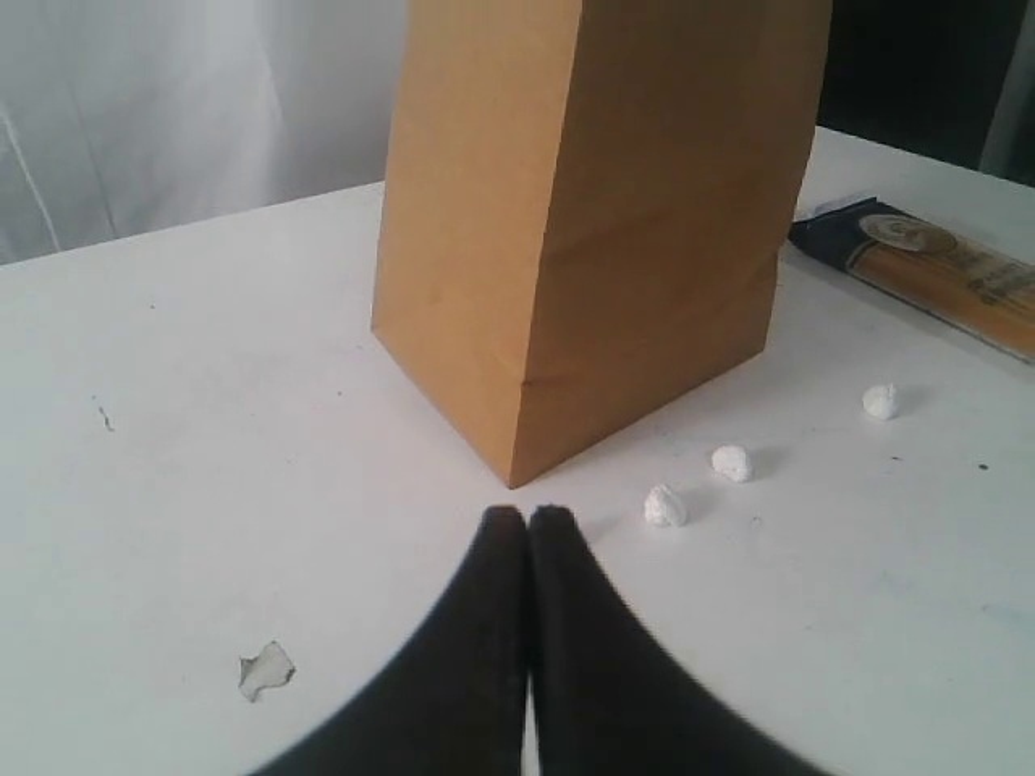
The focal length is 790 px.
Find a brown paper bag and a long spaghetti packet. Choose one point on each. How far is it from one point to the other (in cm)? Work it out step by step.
Brown paper bag: pixel (599, 157), depth: about 29.9 cm
Long spaghetti packet: pixel (964, 283), depth: about 52.8 cm
Difference across the image: about 26.5 cm
Depth difference = 52.8 - 29.9 = 22.9 cm
Distance = sqrt(difference across the image^2 + depth difference^2) = sqrt(26.5^2 + 22.9^2) = 35.0 cm
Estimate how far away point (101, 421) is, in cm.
45.1
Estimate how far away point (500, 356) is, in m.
0.364
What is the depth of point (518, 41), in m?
0.282
